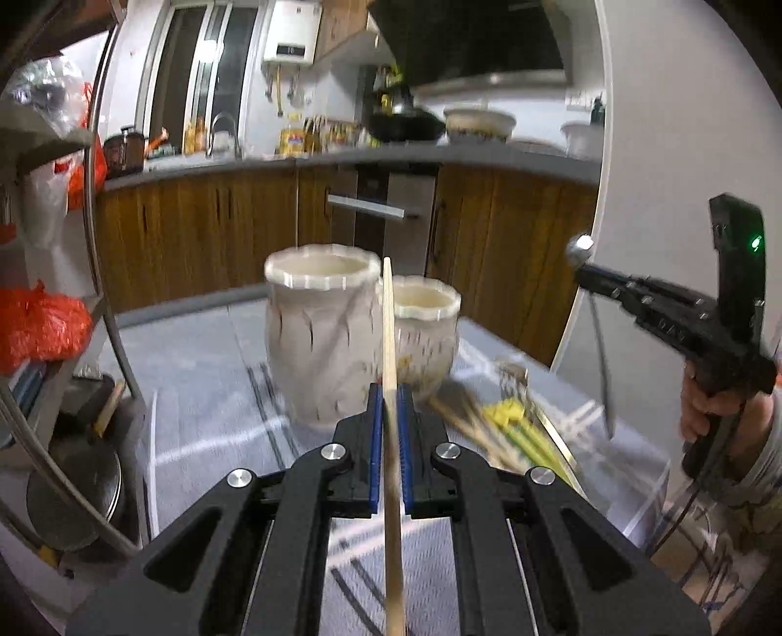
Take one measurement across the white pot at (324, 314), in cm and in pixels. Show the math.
Real size: about 15.1 cm
Edges: (321, 245), (327, 429)
Size in pixels = sqrt((327 - 321)^2 + (429 - 245)^2) = 184 px
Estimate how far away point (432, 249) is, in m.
0.73
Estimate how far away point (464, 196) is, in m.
0.61
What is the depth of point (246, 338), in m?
1.26
